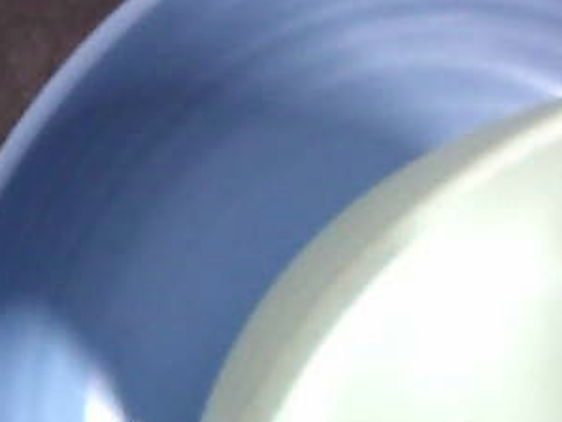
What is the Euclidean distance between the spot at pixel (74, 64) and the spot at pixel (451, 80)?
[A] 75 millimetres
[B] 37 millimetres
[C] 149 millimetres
A
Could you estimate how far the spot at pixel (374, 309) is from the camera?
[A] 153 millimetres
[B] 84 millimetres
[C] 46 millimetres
A
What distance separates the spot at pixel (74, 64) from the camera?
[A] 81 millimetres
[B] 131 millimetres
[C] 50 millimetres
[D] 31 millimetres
B
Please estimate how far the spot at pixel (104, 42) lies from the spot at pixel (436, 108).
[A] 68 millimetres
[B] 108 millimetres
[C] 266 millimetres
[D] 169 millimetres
A
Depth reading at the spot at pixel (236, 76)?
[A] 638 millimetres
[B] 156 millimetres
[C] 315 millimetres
B
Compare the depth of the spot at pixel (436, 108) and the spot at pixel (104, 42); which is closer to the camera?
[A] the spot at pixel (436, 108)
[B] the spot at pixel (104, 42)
B
